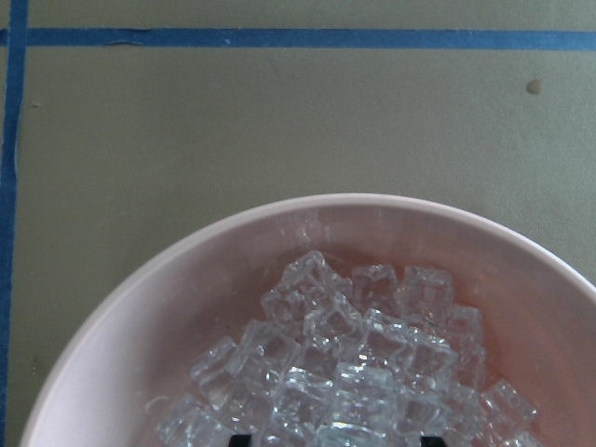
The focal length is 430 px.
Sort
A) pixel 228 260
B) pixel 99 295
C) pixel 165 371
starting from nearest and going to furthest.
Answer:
1. pixel 228 260
2. pixel 165 371
3. pixel 99 295

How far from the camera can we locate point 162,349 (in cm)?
17.0

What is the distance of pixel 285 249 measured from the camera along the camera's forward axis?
0.164 meters

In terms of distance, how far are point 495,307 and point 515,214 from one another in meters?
0.070

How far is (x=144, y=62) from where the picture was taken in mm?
227

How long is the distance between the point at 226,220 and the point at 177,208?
0.106 m

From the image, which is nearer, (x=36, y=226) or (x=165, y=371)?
(x=165, y=371)

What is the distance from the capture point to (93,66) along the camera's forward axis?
227 mm

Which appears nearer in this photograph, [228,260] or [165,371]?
[228,260]

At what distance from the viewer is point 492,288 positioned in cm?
16.6

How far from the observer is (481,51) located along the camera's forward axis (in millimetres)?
225

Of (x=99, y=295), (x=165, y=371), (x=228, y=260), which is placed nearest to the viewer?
(x=228, y=260)

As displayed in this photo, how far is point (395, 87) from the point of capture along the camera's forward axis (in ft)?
0.738

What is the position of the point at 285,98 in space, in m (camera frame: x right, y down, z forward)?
(-0.007, -0.065, 0.225)

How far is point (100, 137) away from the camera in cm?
22.6

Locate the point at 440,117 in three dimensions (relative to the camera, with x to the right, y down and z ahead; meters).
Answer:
(0.074, -0.054, 0.224)

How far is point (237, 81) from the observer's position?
22.6 centimetres

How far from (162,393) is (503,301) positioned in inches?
5.64

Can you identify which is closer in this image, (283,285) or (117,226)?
(283,285)

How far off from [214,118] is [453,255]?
0.453ft

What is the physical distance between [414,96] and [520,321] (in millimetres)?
121

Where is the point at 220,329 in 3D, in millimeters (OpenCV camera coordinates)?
(-34, 46, 184)

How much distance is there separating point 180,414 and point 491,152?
0.640 feet
